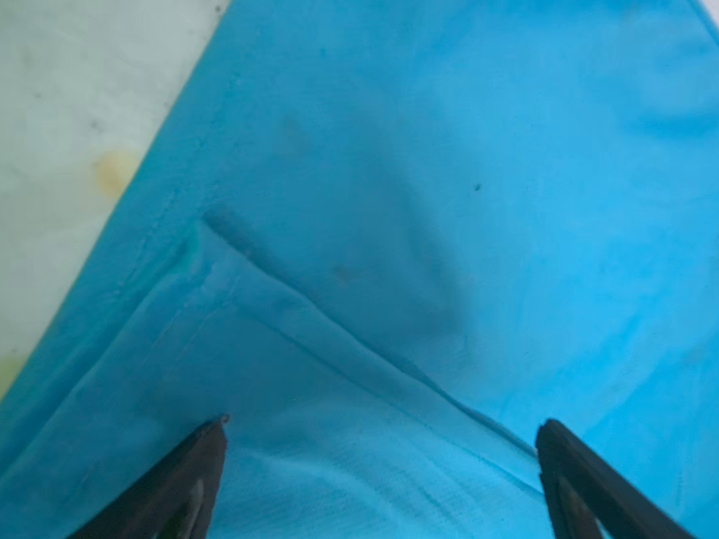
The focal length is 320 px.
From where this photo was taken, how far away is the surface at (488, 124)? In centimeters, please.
11.2 cm
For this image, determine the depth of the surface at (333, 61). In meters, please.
0.097 m
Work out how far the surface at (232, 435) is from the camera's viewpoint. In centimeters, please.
10.5 cm
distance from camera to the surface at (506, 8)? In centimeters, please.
10.8 cm
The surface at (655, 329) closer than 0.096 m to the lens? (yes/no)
no
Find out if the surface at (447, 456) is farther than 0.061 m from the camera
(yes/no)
yes
